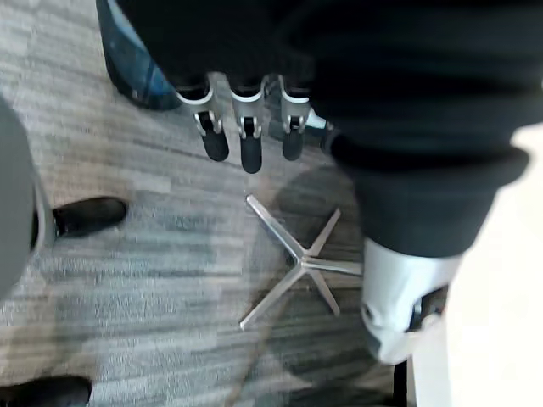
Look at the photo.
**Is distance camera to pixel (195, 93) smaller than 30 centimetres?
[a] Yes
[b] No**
a

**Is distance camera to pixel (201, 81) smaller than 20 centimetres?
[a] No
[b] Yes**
b

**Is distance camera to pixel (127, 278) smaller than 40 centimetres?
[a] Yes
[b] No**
b

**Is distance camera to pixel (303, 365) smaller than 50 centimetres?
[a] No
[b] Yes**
a

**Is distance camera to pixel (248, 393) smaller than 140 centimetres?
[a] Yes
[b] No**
a

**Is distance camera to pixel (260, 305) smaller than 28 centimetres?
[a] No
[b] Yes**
a

